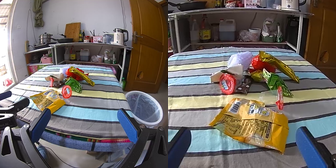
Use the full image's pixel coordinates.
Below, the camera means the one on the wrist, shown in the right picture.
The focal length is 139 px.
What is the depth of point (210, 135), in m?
0.208
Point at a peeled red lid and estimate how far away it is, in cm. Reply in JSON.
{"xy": [280, 100], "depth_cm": 25.3}
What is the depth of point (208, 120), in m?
0.241
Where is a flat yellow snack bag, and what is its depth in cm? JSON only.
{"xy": [252, 126], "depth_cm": 21.2}
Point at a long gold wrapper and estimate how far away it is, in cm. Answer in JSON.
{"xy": [280, 65], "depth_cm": 34.0}
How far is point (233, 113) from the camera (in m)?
0.251
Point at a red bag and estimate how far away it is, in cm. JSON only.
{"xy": [258, 62], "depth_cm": 33.0}
